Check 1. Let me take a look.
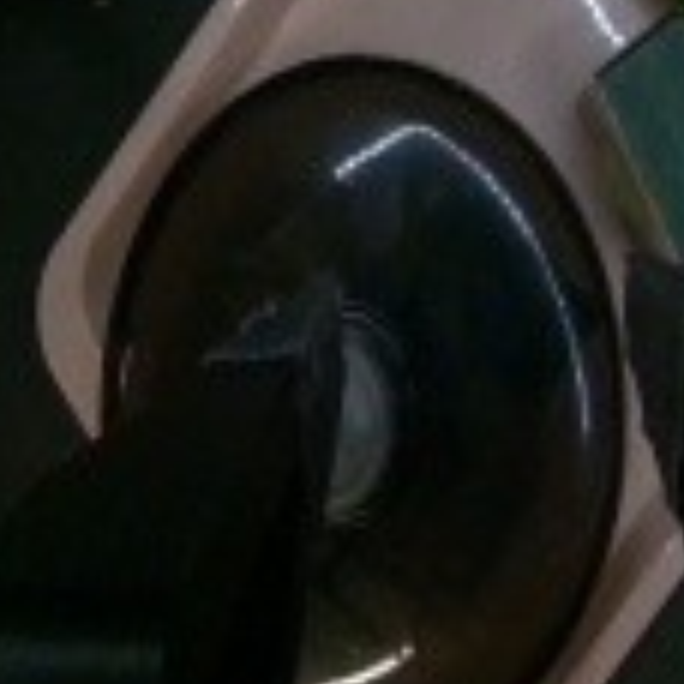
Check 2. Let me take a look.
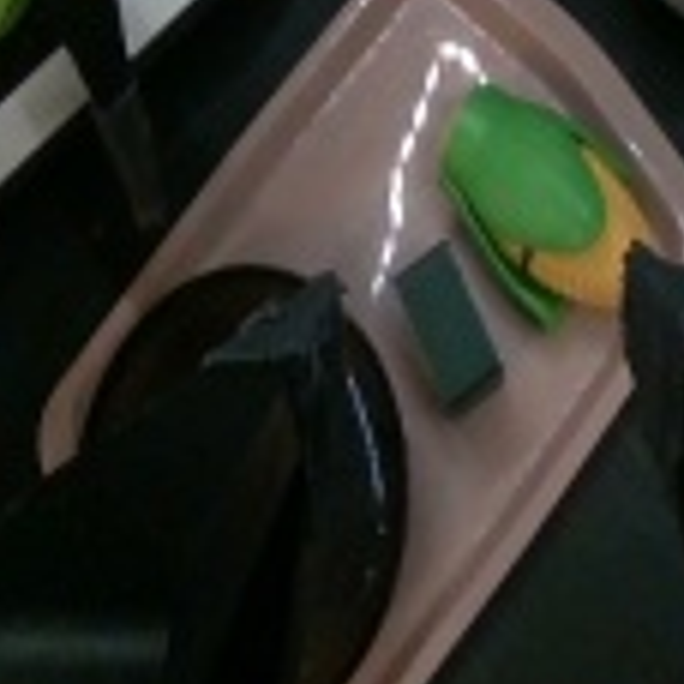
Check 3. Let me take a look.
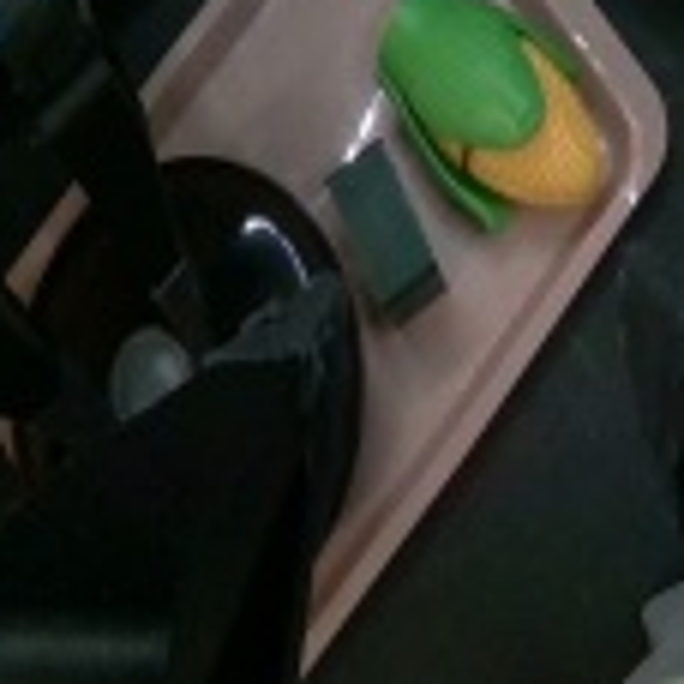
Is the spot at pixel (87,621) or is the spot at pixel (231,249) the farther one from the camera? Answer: The spot at pixel (231,249).
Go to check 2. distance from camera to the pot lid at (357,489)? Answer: 307 mm.
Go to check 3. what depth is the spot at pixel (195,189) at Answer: 329 mm.
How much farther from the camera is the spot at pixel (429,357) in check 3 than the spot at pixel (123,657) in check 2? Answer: 251 mm.
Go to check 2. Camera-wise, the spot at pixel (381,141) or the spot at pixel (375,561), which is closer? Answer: The spot at pixel (375,561).
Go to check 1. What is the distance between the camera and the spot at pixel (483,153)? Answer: 201 mm.
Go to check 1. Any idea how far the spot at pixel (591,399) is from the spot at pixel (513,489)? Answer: 22 mm.
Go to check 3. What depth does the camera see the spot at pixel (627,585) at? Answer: 306 mm.
